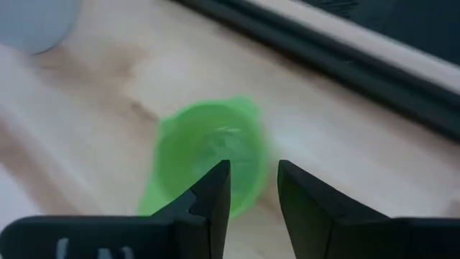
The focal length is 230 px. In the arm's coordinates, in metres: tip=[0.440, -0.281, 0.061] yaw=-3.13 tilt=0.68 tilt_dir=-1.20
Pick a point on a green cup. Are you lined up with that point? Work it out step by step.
Green cup: pixel (211, 133)
Going straight down, the gripper lands at: (271, 179)
Error right in the image ≈ -0.041 m
Error up in the image ≈ 0.032 m
Image right, in the arm's axes = (cos(yaw), sin(yaw)) = (cos(-3.13), sin(-3.13)) = (-1.000, -0.012)
Image up, in the arm's axes = (-sin(yaw), cos(yaw)) = (0.012, -1.000)
Move = error right · image right + error up · image up = -0.041 · (-1.000, -0.012) + 0.032 · (0.012, -1.000) = (0.041, -0.032) m
Goal = tip + move = (0.440, -0.281) + (0.041, -0.032) = (0.481, -0.313) m
Distance to move = √(0.041² + (-0.032)²) = 0.052 m
Lined up (within 0.02 m)? 0.052 ≥ 0.02, so no
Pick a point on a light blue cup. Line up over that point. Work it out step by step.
Light blue cup: pixel (37, 21)
Going straight down, the gripper lands at: (271, 179)
Error right in the image ≈ -0.207 m
Error up in the image ≈ 0.147 m
Image right, in the arm's axes = (cos(yaw), sin(yaw)) = (cos(-3.13), sin(-3.13)) = (-1.000, -0.012)
Image up, in the arm's axes = (-sin(yaw), cos(yaw)) = (0.012, -1.000)
Move = error right · image right + error up · image up = -0.207 · (-1.000, -0.012) + 0.147 · (0.012, -1.000) = (0.209, -0.145) m
Goal = tip + move = (0.440, -0.281) + (0.209, -0.145) = (0.649, -0.426) m
Distance to move = √(0.209² + (-0.145)²) = 0.254 m
Lined up before moving (within 0.02 m)? 0.254 ≥ 0.02, so no
